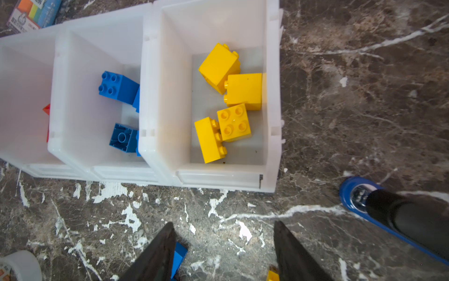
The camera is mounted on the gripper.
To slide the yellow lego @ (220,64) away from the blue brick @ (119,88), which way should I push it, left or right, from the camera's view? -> right
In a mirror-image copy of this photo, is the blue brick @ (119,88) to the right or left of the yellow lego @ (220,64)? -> right
